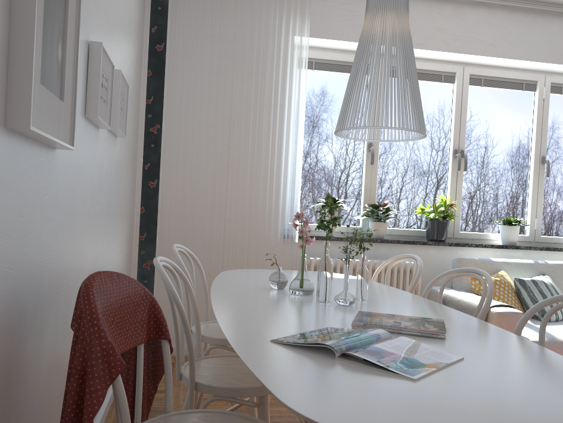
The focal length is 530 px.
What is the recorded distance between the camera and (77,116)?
5.84ft

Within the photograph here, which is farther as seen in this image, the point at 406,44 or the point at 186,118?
the point at 186,118

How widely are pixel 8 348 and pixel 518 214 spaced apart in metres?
4.40

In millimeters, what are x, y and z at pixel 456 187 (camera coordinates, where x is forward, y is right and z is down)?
(4524, 1485, -207)

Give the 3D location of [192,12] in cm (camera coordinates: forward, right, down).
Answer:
(384, -65, -144)

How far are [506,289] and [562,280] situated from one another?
67 centimetres

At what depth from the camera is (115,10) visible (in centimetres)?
245

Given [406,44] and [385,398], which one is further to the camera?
[406,44]

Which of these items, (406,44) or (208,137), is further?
(208,137)

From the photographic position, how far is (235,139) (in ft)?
12.8

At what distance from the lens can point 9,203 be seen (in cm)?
115

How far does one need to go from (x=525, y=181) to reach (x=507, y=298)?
1.48 meters

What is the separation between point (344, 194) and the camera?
4385 millimetres

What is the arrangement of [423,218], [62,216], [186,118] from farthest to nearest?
[423,218]
[186,118]
[62,216]

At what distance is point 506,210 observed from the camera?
15.2ft

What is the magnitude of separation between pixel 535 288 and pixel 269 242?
6.22 feet

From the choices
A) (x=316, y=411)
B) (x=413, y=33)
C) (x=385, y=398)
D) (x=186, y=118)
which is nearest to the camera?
(x=316, y=411)

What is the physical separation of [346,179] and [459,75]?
1.31 meters

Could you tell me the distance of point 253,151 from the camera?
12.8 feet

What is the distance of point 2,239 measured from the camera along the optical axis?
3.67ft

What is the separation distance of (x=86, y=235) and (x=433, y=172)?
3.25 metres

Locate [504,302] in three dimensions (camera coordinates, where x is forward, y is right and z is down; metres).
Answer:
(3.58, 1.51, 0.62)

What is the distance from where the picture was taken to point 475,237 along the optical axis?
4.55m
